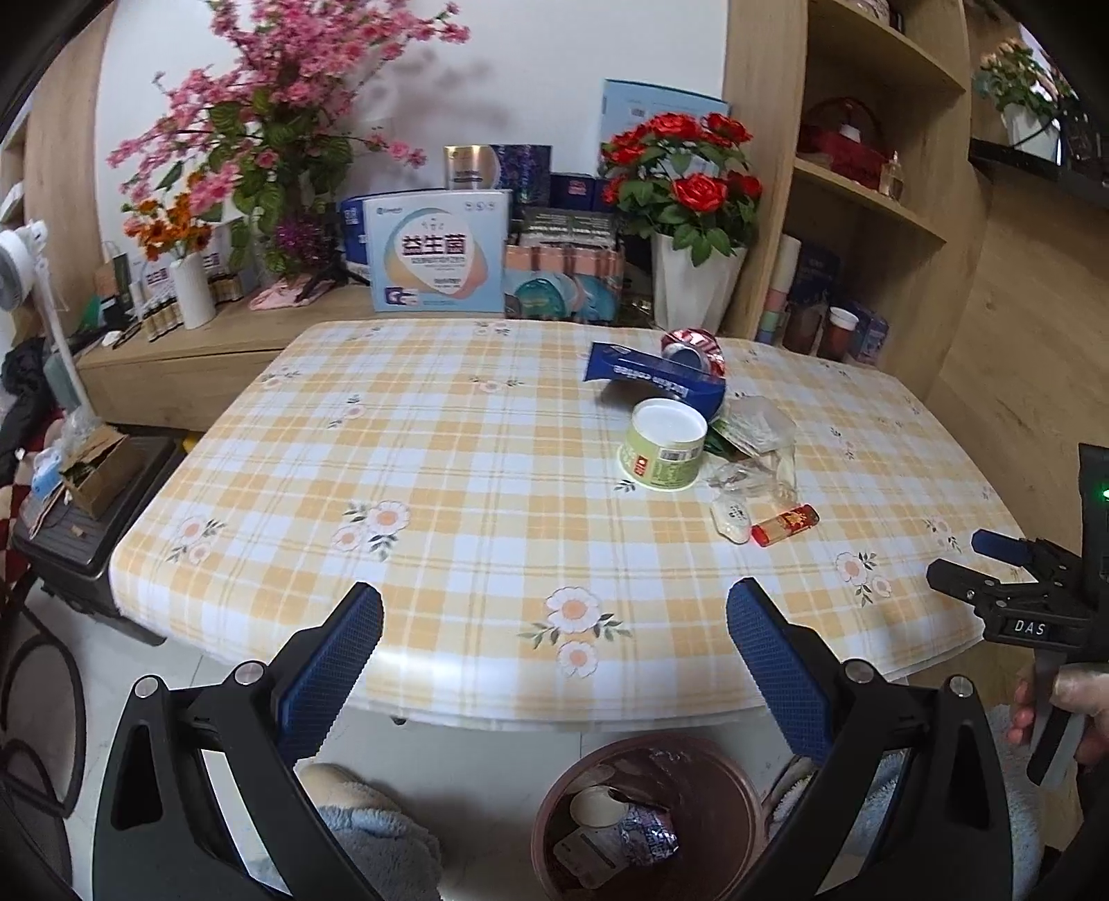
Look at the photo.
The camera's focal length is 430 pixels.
The width across the green paper cup at (664, 445) works out to 7.1 cm.
The real-world distance between the crushed red can at (694, 348) and the green paper cup at (664, 445) is approximately 21.3 cm.
